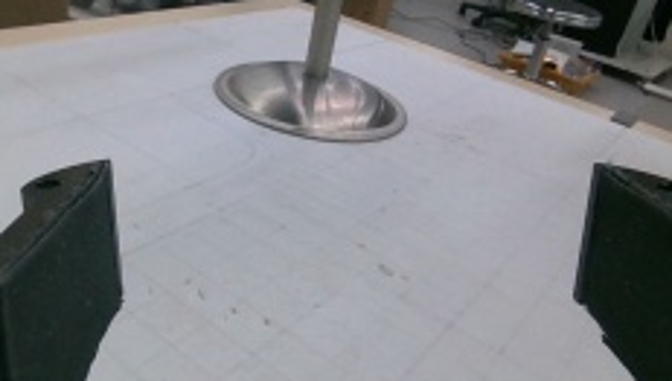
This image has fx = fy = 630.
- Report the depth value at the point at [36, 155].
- 33.2cm
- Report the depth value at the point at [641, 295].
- 9.1cm
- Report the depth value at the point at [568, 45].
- 290.7cm
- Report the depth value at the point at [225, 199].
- 33.6cm
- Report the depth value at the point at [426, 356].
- 26.4cm
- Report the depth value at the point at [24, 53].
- 45.5cm
